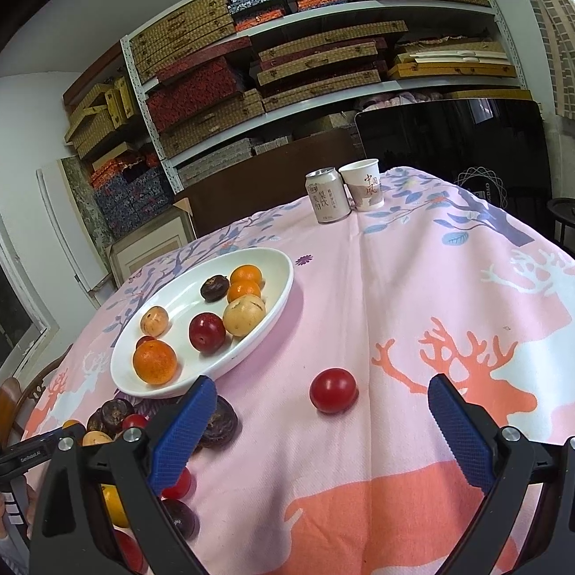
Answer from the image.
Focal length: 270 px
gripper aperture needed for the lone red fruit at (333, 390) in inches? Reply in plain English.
Edge to edge, the lone red fruit at (333, 390) spans 1.2 in.
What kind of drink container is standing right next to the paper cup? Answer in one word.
Can
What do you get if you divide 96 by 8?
It's 12
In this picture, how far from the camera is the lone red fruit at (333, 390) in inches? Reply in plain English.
The lone red fruit at (333, 390) appears at a camera distance of 6.5 in.
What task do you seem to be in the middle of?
Sorting or picking up fruit
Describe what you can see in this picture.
A gripper reaches over a table with a pink patterned tablecloth, where round fruits and vegetables sit in a white dish and on the cloth, with a can and a paper cup farther back and shelves of boxes behind.
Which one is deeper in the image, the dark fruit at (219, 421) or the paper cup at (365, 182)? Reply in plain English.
From the camera's viewpoint, the farther of the paper cup at (365, 182) and the dark fruit at (219, 421) is the paper cup.
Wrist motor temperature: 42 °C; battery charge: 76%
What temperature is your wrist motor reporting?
The wrist motor is at 42 °C.
